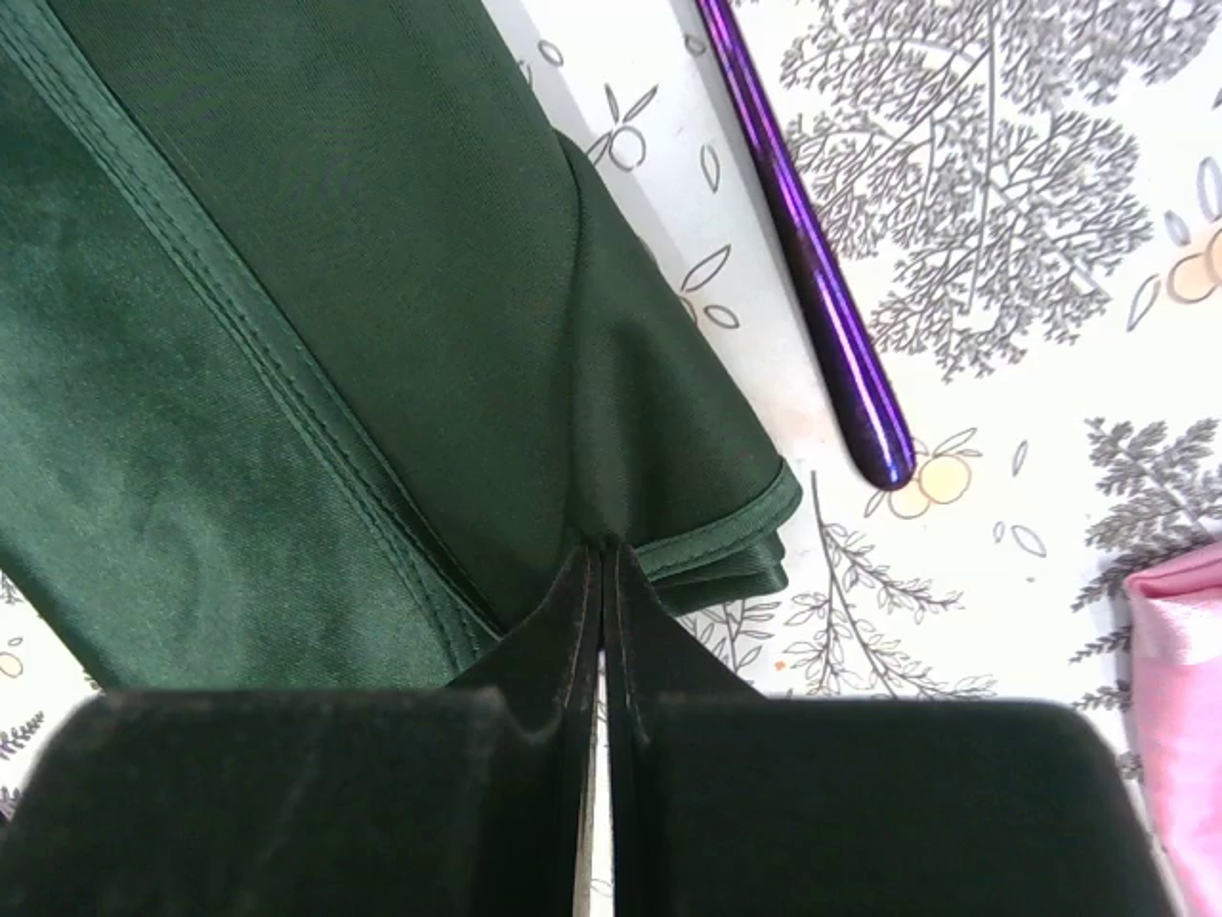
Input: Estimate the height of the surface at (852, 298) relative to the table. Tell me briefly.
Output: It's 0.0 centimeters up.
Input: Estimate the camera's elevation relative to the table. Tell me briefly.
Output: The camera is at 14.2 centimeters.
